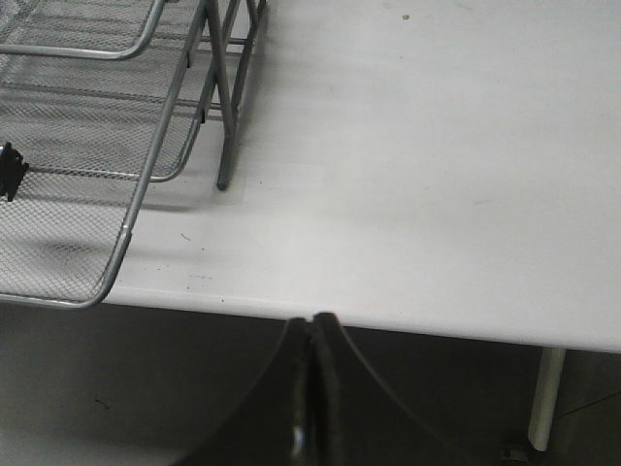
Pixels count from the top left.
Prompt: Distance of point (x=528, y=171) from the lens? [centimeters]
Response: 46.4

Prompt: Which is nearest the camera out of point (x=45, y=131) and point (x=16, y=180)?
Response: point (x=16, y=180)

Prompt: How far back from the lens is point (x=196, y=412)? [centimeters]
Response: 93.8

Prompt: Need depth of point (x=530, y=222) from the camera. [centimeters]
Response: 43.4

